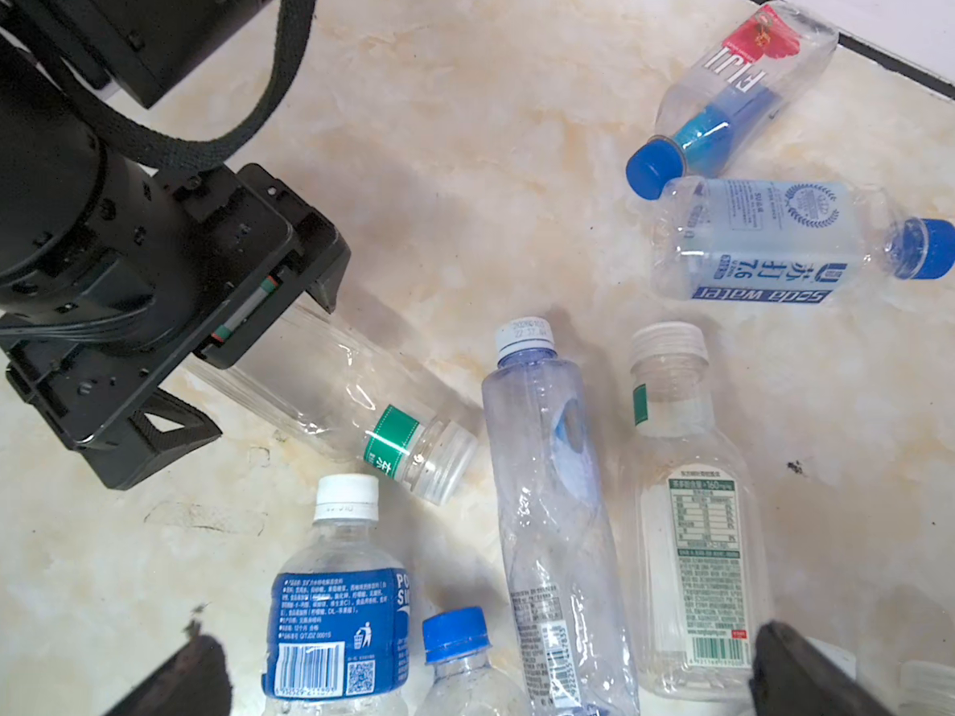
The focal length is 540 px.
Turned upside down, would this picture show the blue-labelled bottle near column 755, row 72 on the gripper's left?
yes
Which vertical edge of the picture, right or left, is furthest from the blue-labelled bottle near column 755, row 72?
left
